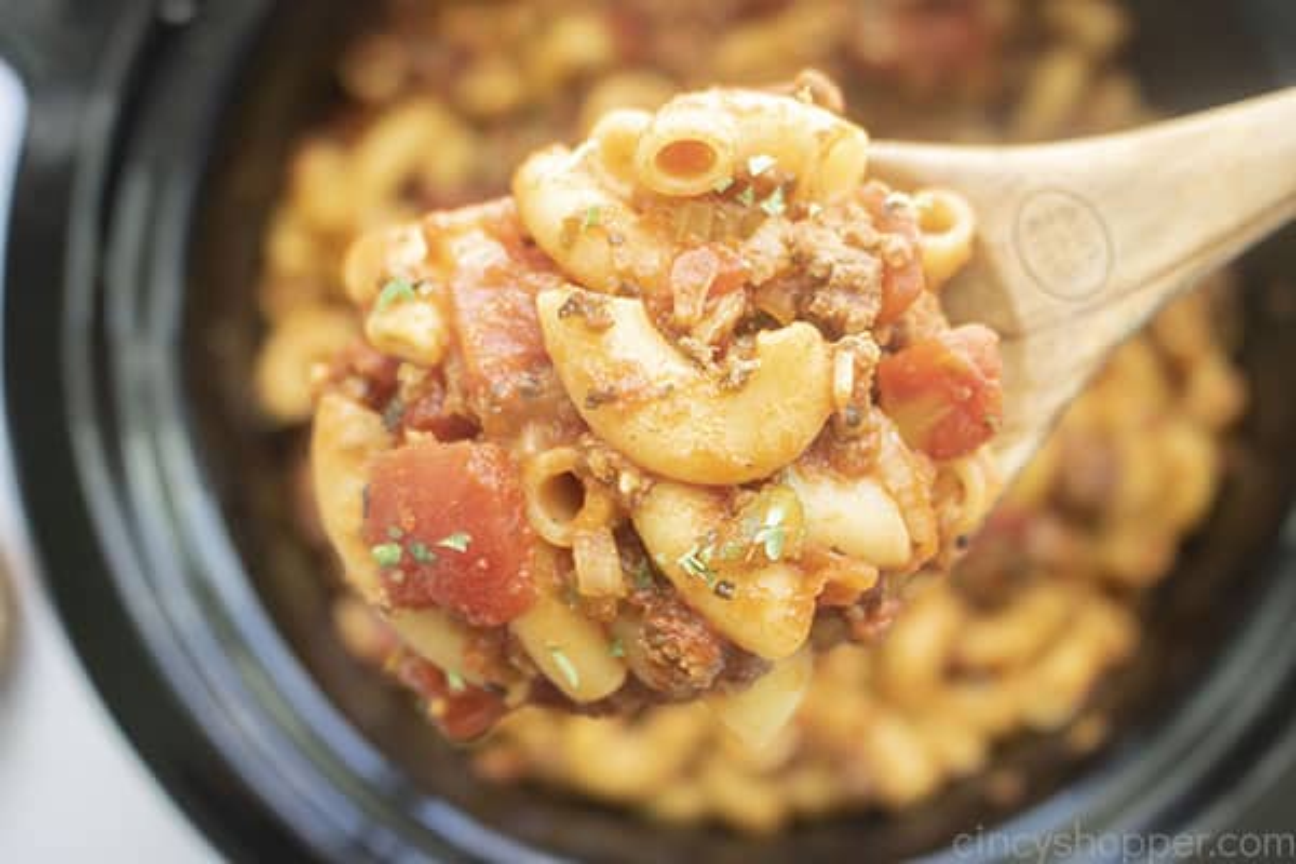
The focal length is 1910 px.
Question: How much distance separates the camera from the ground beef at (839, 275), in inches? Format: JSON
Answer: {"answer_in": 7.6}

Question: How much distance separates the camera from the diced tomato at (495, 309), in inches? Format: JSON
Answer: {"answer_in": 7.9}

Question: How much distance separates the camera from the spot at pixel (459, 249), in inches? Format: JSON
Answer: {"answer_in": 8.1}

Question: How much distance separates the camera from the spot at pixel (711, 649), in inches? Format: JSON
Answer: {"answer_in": 7.6}

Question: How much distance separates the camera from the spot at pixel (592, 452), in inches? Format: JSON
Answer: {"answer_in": 7.6}

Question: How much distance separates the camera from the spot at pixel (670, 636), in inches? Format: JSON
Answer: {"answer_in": 7.6}

